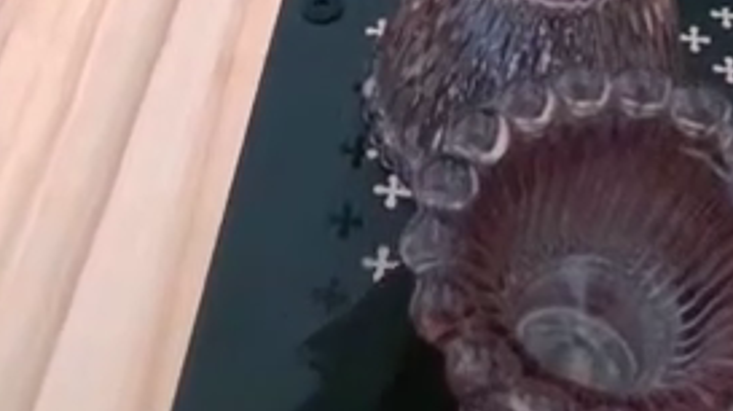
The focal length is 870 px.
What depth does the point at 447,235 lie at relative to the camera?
0.09 meters

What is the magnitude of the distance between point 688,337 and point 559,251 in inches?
0.64

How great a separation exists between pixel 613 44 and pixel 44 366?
239mm

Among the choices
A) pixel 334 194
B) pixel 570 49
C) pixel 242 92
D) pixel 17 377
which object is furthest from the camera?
pixel 242 92

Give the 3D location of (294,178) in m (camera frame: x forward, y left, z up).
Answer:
(0.180, 0.014, 0.006)

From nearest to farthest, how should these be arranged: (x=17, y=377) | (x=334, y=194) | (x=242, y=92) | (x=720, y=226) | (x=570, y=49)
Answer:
(x=720, y=226) < (x=570, y=49) < (x=334, y=194) < (x=17, y=377) < (x=242, y=92)

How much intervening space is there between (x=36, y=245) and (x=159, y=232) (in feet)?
0.14

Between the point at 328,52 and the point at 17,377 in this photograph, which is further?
the point at 17,377

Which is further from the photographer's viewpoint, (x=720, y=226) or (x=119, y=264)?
(x=119, y=264)

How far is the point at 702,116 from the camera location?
8.2 cm

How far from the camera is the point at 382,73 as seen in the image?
0.16m

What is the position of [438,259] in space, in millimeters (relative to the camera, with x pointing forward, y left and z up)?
(86, -7, -5)

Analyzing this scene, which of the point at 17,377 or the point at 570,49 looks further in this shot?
the point at 17,377

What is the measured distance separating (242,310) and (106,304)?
166 millimetres

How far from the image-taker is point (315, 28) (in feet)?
0.65

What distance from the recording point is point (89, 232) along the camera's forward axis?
33.2cm

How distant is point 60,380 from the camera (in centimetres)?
30.7

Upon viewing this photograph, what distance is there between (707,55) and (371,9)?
8.0cm

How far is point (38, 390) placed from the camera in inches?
12.06

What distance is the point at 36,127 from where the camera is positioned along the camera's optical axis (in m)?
0.35

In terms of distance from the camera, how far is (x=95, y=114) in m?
0.35

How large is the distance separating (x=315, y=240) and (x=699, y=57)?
3.88 inches

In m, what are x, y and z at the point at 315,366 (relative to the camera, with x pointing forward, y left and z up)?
(0.076, 0.004, -0.013)
